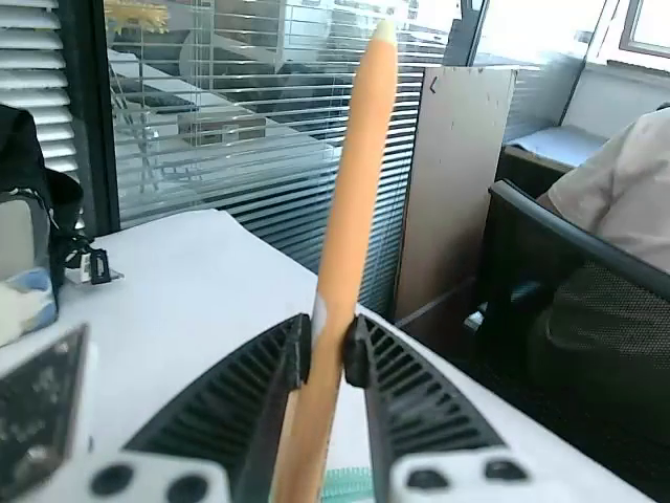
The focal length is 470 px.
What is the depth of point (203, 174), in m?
0.823
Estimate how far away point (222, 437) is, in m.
0.086
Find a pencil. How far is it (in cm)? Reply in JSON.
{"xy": [350, 210], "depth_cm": 13.8}
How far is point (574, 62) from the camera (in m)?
1.719
